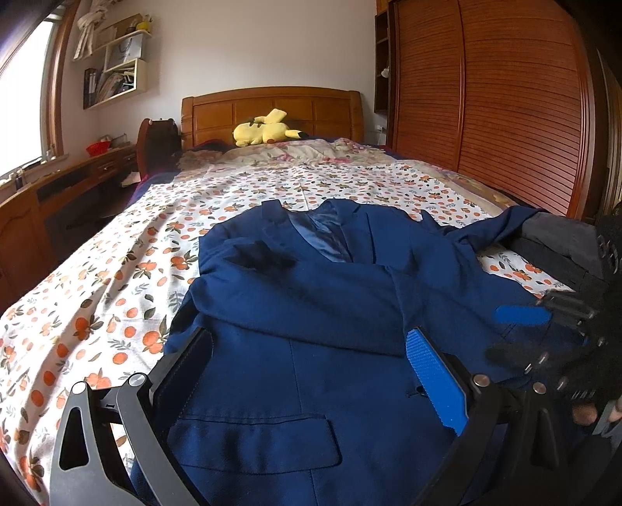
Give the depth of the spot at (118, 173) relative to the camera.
47.3 in.
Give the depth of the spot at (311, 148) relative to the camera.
55.6 in.
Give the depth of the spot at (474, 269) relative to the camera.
13.1 in.
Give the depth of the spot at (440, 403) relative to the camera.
2.7 in.
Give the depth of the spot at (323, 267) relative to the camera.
14.1 in.
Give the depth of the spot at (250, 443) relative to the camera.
5.4 in.
